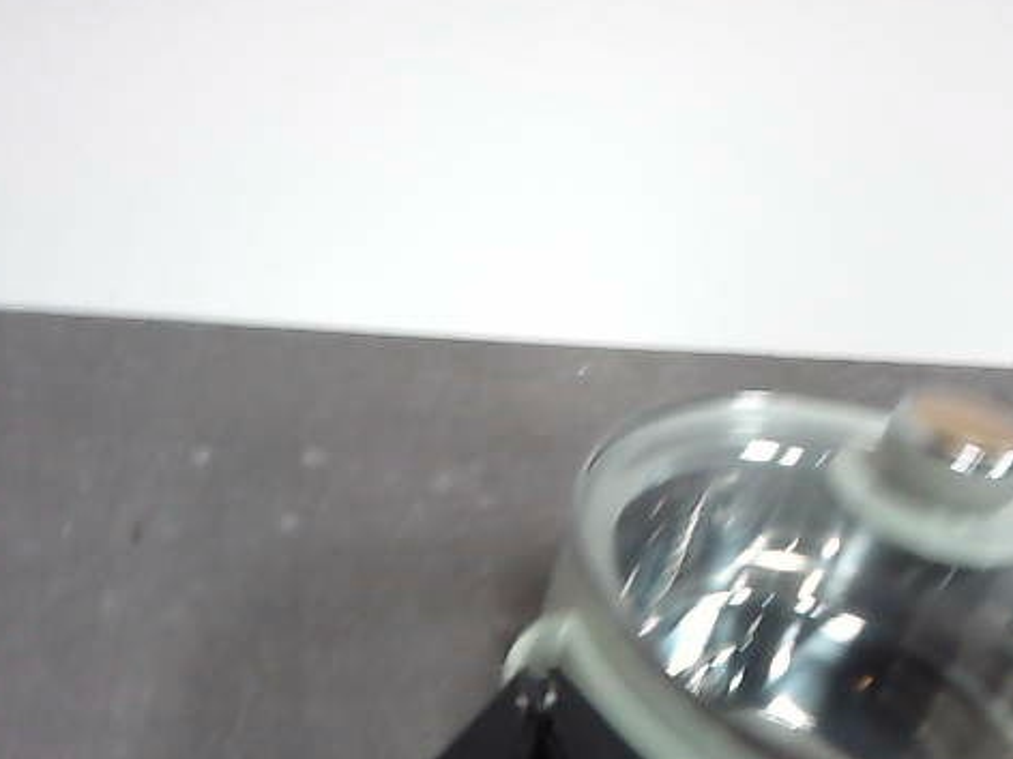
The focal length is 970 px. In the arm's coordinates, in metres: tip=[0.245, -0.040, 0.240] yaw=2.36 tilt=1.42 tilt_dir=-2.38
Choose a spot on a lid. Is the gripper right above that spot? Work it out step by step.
Lid: at (861, 579)
Going straight down, the gripper lands: below the picture
Error right in the picture ≈ 0.166 m
Error up in the picture ≈ 0.259 m
Picture right, in the arm's axes = (cos(yaw), sin(yaw)) = (cos(2.36), sin(2.36)) = (-0.710, 0.704)
Picture up, in the arm's axes = (-sin(yaw), cos(yaw)) = (-0.704, -0.710)
Move = error right × picture right + error up × picture up = 0.166 × (-0.710, 0.704) + 0.259 × (-0.704, -0.710) = (-0.300, -0.067) m
New position = tip + move = (0.245, -0.040) + (-0.300, -0.067) = (-0.055, -0.107) m
Distance to move = √((-0.300)² + (-0.067)²) = 0.307 m
Lined up (within 0.02 m)? 0.307 ≥ 0.02, so no
